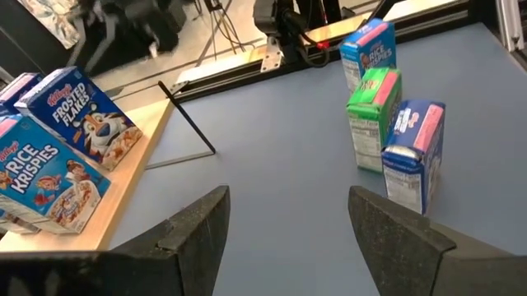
I need to center on the green box at (374, 102). Shift left or right? Answer: right
What advance is still needed to bring the fingertips level with the blue box at (368, 45), in cm? Roughly is fine. Answer: 31 cm
Please estimate the fingertips' distance from the pink strip at (434, 113). (in cm) Roughly is fine. Answer: 21 cm
Give the along-axis distance from the fingertip plane to the green box at (374, 102). (in cm) Roughly is fine. Answer: 19 cm
Q: lateral offset of the blue box at (368, 45) from the end effector's fingertips. (in cm) Roughly is fine. Answer: right: 14 cm
Looking through the gripper camera, what's the vertical distance between the gripper's aim line and the blue box at (368, 45), in cm? Roughly is fine. Answer: up: 7 cm
